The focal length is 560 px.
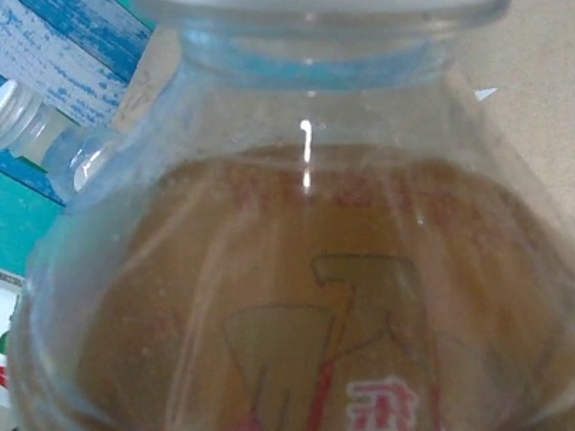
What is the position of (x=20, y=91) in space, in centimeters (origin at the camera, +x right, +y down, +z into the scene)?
(-15.6, -7.3, 32.7)

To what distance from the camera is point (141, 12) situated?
2.475 feet

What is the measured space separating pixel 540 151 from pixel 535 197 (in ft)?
0.085

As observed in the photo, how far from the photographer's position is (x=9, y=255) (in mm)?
578

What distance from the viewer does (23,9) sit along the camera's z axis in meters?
0.633

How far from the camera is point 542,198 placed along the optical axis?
0.816 feet

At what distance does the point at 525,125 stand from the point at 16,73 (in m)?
0.553

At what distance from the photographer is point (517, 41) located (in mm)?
307

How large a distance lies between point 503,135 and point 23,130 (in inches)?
10.64

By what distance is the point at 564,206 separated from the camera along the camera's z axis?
240 millimetres

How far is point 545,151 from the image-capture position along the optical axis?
26.0cm

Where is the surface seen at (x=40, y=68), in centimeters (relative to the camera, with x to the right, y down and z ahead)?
(-28.2, -16.8, 63.7)

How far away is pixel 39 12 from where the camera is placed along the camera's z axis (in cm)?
64.5

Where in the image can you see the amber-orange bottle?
(322, 315)
